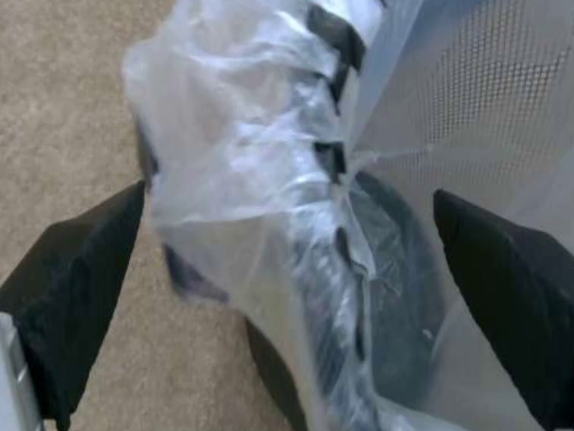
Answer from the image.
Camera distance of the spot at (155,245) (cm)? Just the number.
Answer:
32
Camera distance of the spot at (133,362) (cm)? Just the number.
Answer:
30
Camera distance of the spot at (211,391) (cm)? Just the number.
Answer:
31
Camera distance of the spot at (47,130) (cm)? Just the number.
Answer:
32
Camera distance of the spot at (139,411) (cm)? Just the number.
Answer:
29
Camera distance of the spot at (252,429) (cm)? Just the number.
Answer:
31
